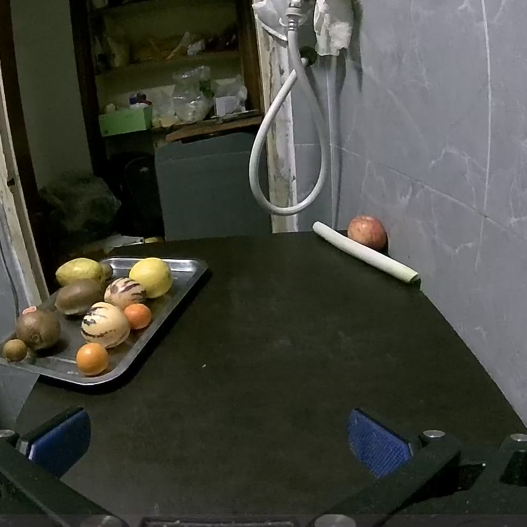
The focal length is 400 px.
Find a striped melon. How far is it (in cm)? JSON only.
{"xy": [106, 325], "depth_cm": 42.3}
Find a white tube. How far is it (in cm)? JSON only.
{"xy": [349, 246], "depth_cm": 60.4}
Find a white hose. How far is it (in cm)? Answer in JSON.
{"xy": [298, 75], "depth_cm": 66.9}
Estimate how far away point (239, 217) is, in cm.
136.7
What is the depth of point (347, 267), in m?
0.58
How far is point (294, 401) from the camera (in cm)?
35.0
